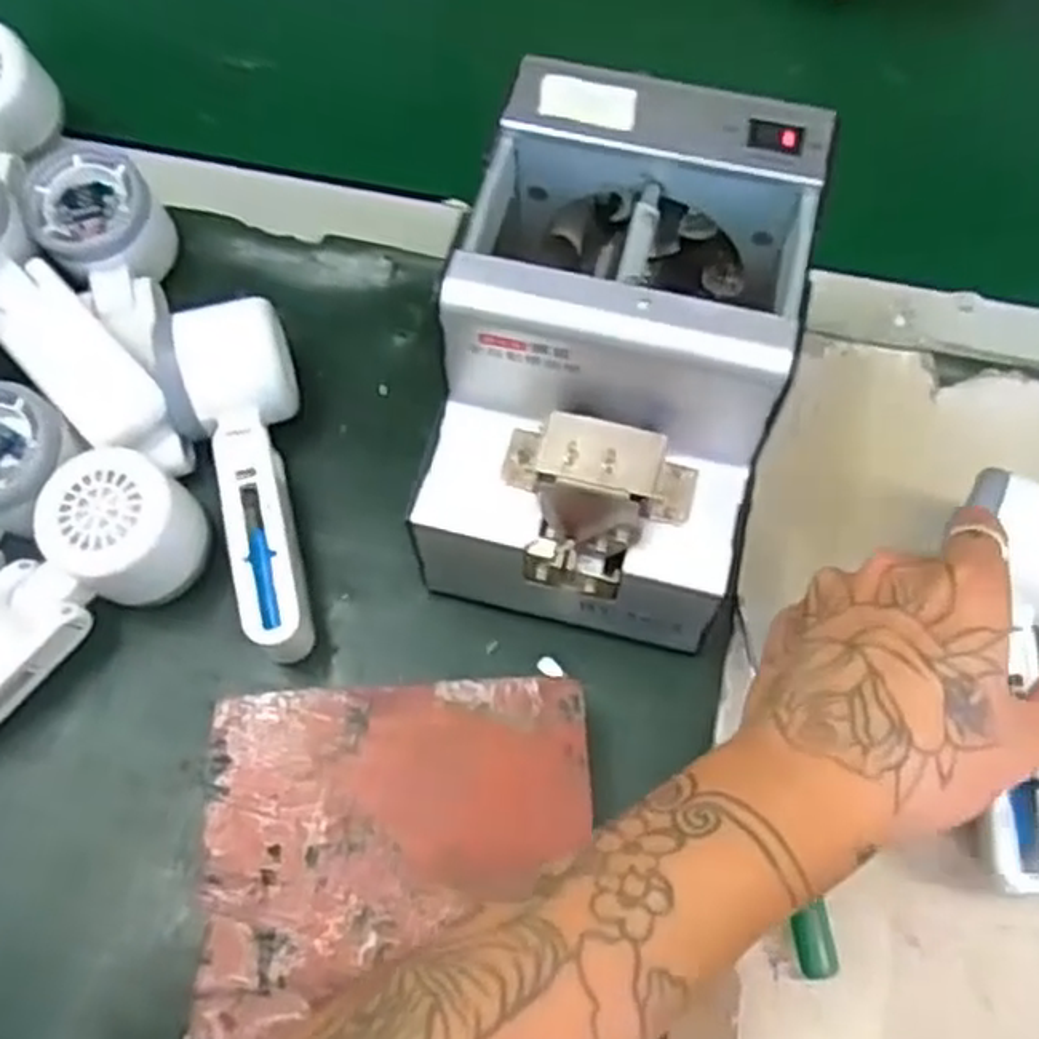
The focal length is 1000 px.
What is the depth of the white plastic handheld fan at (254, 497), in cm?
44.2
